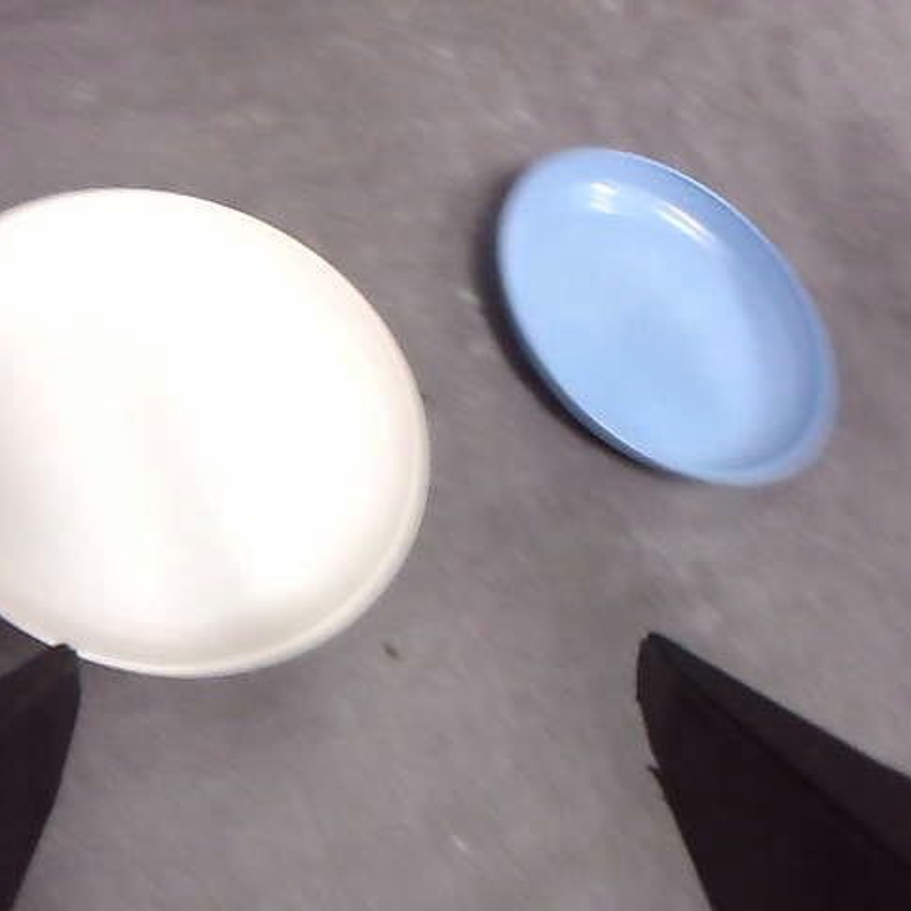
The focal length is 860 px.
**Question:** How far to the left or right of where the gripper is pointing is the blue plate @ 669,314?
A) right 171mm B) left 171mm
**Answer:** A

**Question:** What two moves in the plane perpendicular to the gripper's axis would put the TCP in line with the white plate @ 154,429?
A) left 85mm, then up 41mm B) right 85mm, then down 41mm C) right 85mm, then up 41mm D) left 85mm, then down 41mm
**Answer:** D

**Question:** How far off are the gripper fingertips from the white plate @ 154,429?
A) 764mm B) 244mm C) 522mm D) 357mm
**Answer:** B

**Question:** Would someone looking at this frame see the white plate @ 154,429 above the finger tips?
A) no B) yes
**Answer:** B

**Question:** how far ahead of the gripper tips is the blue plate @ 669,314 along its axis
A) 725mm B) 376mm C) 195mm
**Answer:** B

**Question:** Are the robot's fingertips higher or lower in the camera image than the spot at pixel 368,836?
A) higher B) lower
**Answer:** A

